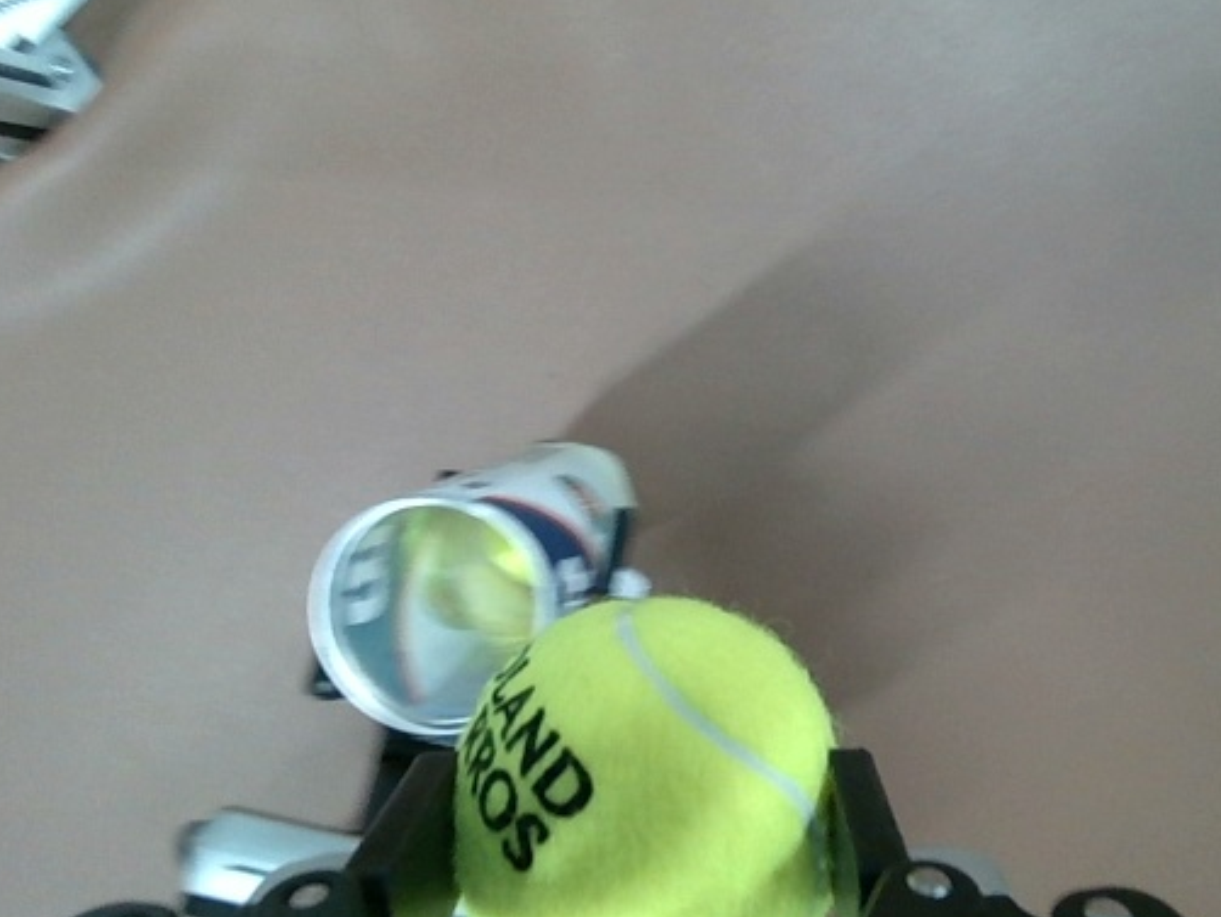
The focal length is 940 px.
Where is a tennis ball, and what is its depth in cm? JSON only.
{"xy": [643, 760], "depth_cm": 13.4}
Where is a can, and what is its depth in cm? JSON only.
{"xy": [443, 577], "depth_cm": 33.4}
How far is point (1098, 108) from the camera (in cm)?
44.9
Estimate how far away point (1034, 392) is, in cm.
47.7
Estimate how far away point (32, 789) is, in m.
0.572
